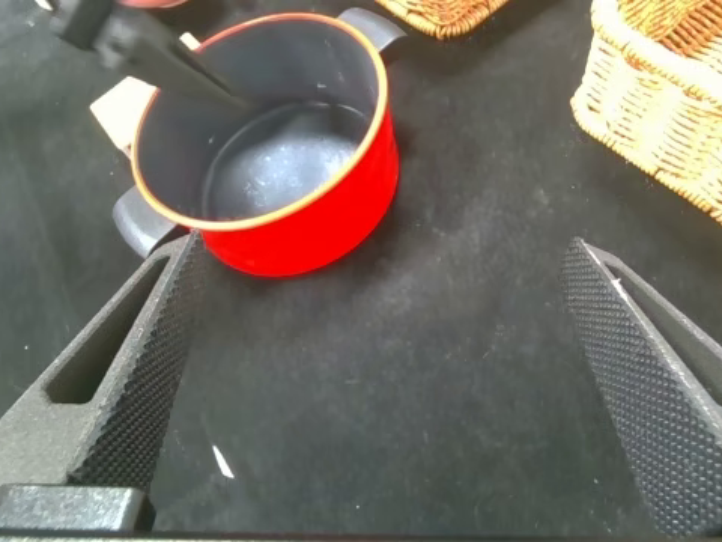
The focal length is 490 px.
i need the depth for the surface at (41, 462)
Give it in millimetres.
About 68 millimeters
How far off is the surface at (423, 402) from whoever took this picture, in millimetres?
About 241 millimeters
what is distance of the surface at (630, 426) to the camera
Give it in millimetres.
About 100 millimeters
Straight-line distance, the surface at (140, 44) to the surface at (423, 402), in millimetres?
About 222 millimeters
Find the depth of the surface at (140, 44). Give it in millimetres.
About 232 millimeters
